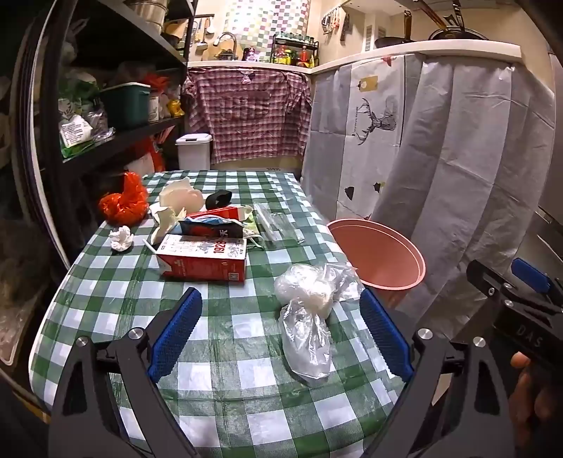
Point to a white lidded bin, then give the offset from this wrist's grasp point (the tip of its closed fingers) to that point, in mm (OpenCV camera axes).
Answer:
(194, 152), offset (-480, -462, 941)

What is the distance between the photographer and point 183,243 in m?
0.270

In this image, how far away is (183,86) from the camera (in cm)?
99.1

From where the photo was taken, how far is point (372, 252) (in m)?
0.552

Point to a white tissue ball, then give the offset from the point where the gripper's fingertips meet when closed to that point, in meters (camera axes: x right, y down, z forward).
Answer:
[121, 239], offset (-0.261, -0.019, 0.153)

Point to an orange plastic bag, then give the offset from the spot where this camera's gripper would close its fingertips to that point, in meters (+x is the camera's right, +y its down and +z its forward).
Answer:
(123, 203), offset (-0.304, -0.086, 0.203)

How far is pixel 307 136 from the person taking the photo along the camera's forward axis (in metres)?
1.317

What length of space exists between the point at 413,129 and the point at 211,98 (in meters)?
1.155

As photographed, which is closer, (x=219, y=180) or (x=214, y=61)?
(x=219, y=180)

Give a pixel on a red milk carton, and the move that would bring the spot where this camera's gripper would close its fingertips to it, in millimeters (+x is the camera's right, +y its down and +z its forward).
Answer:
(202,259), offset (-97, 2, 122)

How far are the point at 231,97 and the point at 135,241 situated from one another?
1.176 meters

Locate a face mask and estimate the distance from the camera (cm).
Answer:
(205, 219), 28.8 cm

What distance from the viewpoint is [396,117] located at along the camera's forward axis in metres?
0.549

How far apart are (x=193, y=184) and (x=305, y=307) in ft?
1.546

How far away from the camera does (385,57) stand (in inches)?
19.49

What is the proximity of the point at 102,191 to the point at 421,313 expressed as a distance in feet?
3.448

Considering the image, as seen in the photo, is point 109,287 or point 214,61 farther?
point 214,61

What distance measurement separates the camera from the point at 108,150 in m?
0.358

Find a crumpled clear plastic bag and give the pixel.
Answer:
(312, 307)

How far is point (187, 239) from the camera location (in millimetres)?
278

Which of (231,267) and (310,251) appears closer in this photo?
(231,267)

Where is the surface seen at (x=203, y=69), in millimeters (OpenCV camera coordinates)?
(-483, -986, 999)

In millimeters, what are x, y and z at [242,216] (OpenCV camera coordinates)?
(-72, -24, 386)
